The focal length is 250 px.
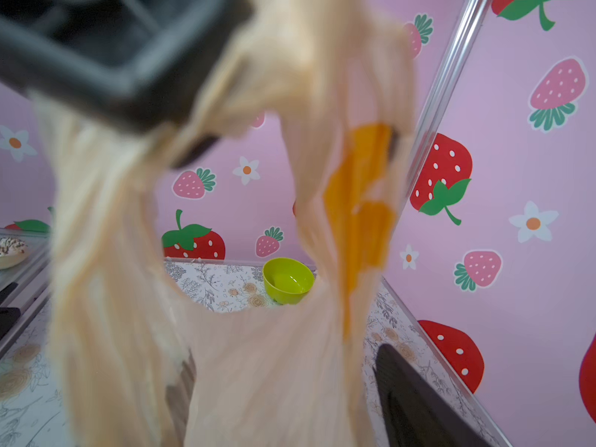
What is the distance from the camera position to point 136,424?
0.06 metres

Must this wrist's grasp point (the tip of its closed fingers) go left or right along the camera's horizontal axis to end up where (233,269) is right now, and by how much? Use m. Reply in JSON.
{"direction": "left", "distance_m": 0.147}

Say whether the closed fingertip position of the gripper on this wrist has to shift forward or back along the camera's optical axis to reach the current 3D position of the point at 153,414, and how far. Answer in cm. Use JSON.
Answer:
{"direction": "back", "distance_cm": 2.8}

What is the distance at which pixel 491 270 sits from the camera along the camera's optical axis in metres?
0.48

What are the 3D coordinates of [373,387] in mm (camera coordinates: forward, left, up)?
(424, -123, -251)

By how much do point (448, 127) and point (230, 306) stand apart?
0.60m

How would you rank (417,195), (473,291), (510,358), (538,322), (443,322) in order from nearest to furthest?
(538,322), (510,358), (473,291), (443,322), (417,195)

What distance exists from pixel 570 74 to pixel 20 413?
0.85 m

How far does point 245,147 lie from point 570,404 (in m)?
0.65

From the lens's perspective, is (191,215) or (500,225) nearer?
(500,225)

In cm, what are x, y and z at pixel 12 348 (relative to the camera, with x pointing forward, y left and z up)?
(33.1, 40.0, -16.4)

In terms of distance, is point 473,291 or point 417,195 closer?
point 473,291

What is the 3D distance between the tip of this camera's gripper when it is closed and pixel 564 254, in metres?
0.49

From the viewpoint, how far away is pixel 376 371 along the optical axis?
0.10 m

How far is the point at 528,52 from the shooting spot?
1.468 feet

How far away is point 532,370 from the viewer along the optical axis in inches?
16.12

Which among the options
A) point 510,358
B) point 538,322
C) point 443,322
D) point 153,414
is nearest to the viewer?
point 153,414

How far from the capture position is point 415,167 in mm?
651

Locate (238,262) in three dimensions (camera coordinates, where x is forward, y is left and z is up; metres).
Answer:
(0.676, 0.162, -0.097)

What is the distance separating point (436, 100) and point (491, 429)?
598 millimetres

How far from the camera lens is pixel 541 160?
422mm

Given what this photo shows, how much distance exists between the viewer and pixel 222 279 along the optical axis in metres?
0.55

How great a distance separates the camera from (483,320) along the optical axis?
48.4 centimetres

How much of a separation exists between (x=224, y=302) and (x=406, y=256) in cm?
46.8

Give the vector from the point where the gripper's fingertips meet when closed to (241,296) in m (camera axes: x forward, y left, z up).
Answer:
(0.425, 0.114, -0.094)

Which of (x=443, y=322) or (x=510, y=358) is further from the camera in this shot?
(x=443, y=322)

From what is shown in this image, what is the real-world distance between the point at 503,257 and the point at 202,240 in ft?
2.06
